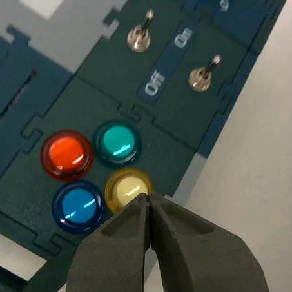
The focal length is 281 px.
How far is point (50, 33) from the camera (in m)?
0.190
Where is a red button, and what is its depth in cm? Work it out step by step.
Pixel: (66, 154)
Opposite edges: (49, 175), (85, 135)
Size in the image = sqrt((85 - 49)**2 + (175 - 135)**2) = 54 px
Actual size ~ 3.3 cm
Distance = focal length * actual size / size in the image = 281 * 3.3 / 54 = 17.2 cm
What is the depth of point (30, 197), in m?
0.169
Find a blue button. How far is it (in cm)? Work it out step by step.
Pixel: (78, 205)
Opposite edges: (53, 214), (104, 201)
Size in the image = sqrt((104 - 53)**2 + (214 - 201)**2) = 53 px
Actual size ~ 3.1 cm
Distance = focal length * actual size / size in the image = 281 * 3.1 / 53 = 16.4 cm
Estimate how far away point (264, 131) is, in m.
0.305
